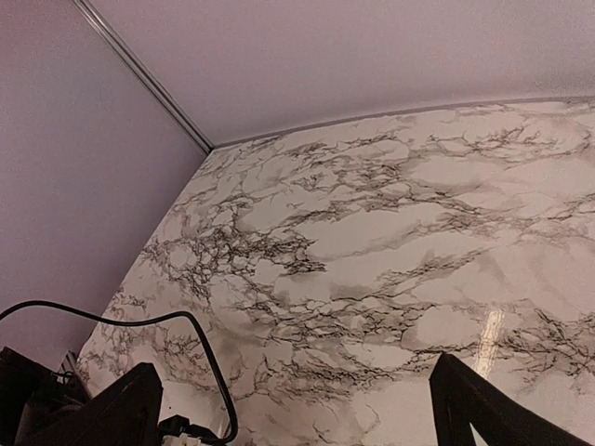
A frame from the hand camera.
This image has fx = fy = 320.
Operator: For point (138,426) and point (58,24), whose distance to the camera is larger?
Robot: point (58,24)
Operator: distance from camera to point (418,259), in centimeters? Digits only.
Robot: 34.1
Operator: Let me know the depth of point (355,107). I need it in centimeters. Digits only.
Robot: 61.3
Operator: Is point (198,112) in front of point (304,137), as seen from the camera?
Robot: no
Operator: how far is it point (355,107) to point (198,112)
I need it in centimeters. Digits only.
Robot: 47.6
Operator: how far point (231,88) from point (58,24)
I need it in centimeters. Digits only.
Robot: 54.1
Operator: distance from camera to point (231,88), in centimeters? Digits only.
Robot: 72.5
